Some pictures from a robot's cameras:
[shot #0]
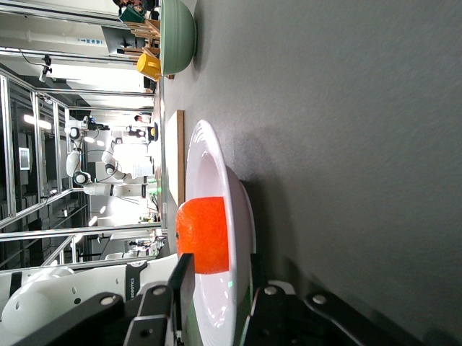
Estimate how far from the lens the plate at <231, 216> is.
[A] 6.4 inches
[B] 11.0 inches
A
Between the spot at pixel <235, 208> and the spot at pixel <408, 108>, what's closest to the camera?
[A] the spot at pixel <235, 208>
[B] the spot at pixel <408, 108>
B
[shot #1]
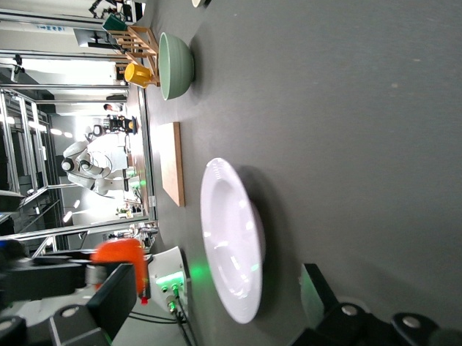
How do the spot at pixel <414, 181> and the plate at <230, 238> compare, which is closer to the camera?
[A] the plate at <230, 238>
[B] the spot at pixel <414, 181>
B
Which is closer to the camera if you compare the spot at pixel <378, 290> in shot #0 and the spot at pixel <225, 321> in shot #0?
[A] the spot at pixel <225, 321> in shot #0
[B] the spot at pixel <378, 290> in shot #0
B
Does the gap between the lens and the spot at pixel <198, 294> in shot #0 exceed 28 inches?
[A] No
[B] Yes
A
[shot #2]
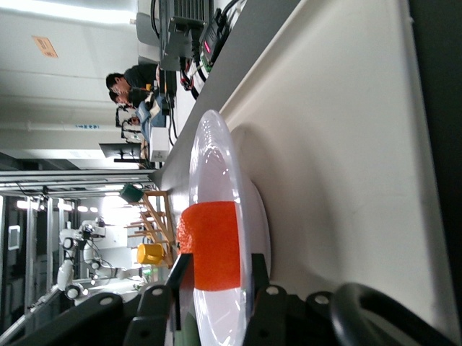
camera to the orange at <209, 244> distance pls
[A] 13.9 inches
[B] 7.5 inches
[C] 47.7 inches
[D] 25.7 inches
B
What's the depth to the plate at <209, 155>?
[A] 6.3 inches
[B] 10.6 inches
B
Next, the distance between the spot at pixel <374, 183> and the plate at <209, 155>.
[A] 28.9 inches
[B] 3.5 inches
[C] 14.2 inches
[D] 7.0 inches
D
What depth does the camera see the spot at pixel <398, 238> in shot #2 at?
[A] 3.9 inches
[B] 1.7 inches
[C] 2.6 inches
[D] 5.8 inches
A
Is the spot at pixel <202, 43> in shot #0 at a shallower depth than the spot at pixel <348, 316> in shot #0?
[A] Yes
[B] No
B
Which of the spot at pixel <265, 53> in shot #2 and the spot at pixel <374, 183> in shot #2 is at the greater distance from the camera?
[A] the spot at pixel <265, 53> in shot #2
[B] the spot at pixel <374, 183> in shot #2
A
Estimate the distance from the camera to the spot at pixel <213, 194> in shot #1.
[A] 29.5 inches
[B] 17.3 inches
B
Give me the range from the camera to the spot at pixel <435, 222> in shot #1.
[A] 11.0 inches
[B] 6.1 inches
B
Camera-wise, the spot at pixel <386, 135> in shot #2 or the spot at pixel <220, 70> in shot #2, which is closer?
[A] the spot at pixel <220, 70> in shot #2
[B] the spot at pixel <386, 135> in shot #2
B
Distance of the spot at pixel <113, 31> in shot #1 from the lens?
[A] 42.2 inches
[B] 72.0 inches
A
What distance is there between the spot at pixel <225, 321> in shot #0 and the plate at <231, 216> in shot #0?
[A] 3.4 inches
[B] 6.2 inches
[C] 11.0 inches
A
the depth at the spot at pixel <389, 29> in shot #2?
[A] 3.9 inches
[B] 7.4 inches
A
